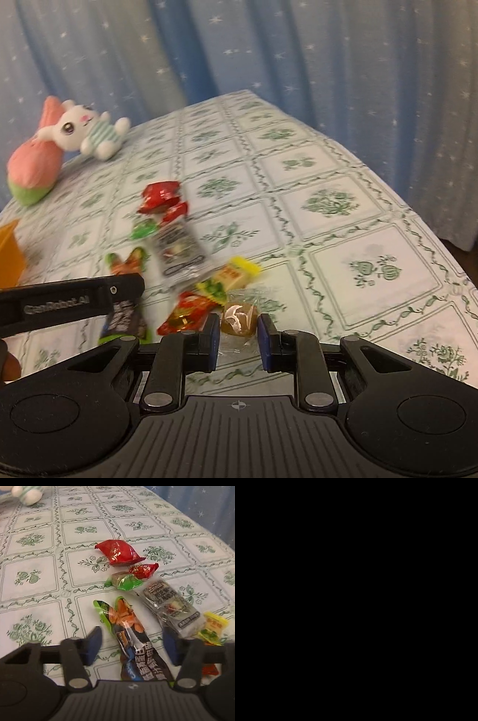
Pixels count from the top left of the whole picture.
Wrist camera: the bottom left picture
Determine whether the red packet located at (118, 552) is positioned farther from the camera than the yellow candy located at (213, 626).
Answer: Yes.
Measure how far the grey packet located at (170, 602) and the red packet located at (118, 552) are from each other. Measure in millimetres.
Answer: 95
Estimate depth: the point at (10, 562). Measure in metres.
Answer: 0.244
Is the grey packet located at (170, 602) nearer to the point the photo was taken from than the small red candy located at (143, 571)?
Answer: Yes.
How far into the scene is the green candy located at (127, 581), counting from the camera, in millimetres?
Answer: 209
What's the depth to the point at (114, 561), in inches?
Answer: 9.2
